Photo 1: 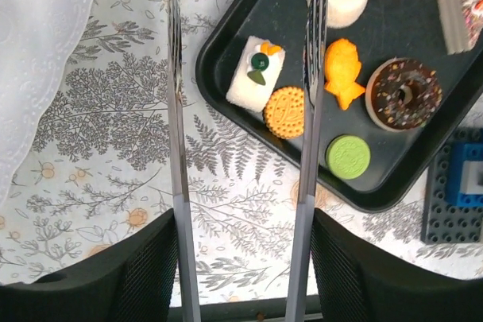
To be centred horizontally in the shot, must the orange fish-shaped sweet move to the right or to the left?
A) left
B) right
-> A
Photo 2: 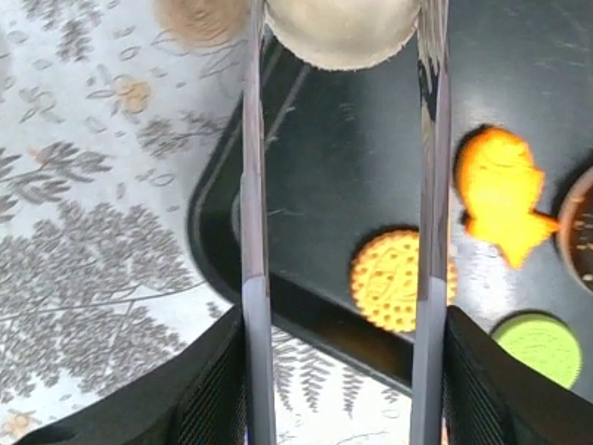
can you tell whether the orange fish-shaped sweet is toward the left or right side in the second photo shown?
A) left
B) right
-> B
